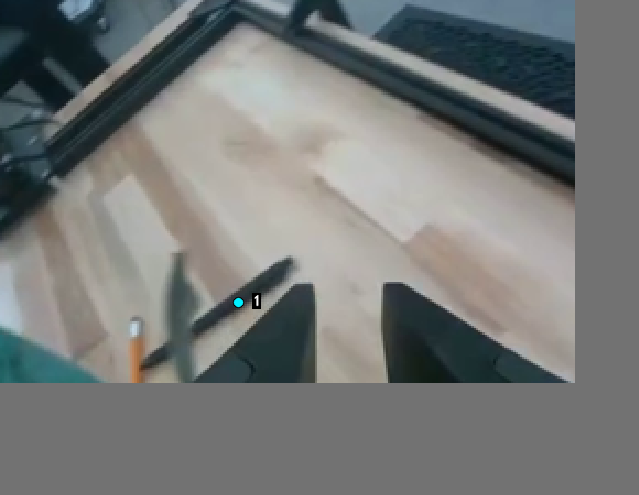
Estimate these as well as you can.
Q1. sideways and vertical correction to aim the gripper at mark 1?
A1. 5.6 cm left, 15.2 cm down

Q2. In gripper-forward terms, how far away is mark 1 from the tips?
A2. approx. 25.8 cm

